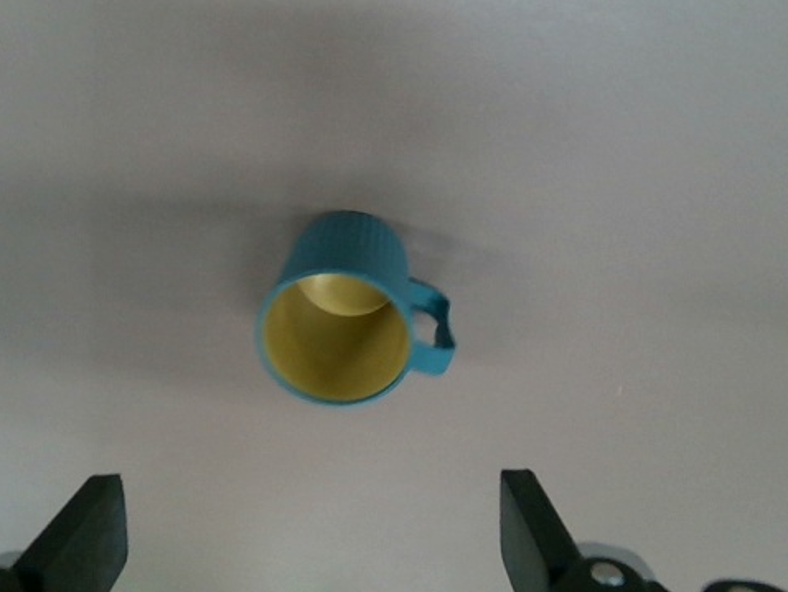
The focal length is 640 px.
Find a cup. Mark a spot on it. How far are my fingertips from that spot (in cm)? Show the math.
Where the fingertips would meet: pixel (313, 482), depth ≈ 16.4 cm
Cup: pixel (338, 342), depth ≈ 39.4 cm
Forward = object depth - fingertip depth = 39.4 - 16.4 = 23.0 cm
Right of the fingertips ≈ 0.1 cm
Down from the fingertips ≈ -0.3 cm
Total distance = √(forward² + right² + down²) = √(23.0² + 0.1² + (-0.3)²) = 23.0 cm
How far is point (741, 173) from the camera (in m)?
0.365
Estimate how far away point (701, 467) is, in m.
0.444
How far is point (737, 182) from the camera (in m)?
0.367
